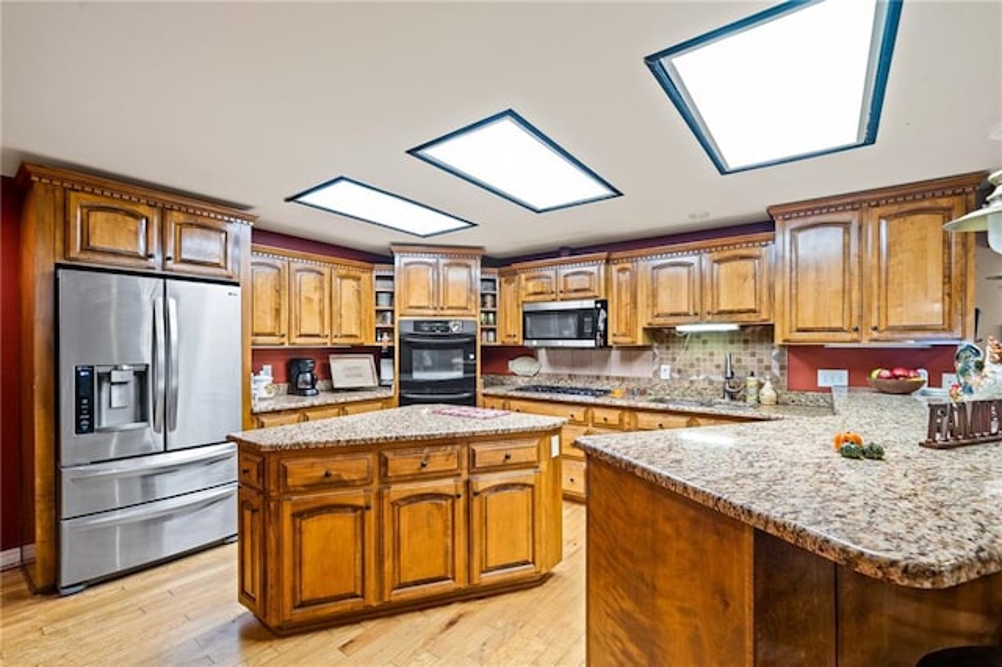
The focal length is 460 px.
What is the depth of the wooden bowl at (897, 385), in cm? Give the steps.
Edge pixels: (869, 384), (925, 383)
Physical span ≈ 33.9 cm
Apparent span = sqrt((925 - 869)^2 + (384 - 383)^2) = 56 px
Depth = focal length * physical span / apparent span = 460 * 33.9 / 56 = 278.5 cm
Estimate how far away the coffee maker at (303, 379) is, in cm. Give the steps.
Edge pixels: (303, 358), (303, 396)
Physical span ≈ 33.7 cm
Apparent span = 396 - 358 = 38 px
Depth = focal length * physical span / apparent span = 460 * 33.7 / 38 = 407.9 cm
